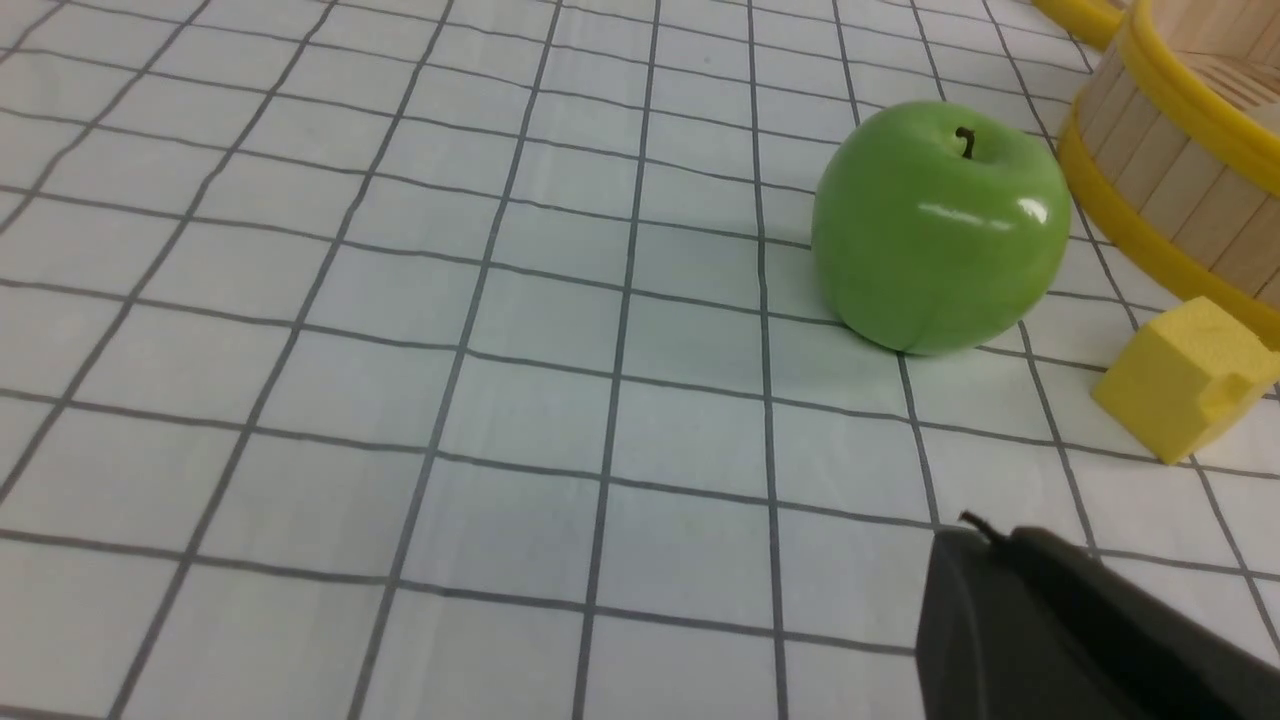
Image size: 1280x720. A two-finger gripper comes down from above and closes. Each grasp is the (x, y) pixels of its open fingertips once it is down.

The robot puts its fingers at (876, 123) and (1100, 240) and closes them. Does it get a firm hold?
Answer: No

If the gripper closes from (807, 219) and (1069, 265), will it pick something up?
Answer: Yes

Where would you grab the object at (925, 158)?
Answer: [[800, 215], [1072, 259]]

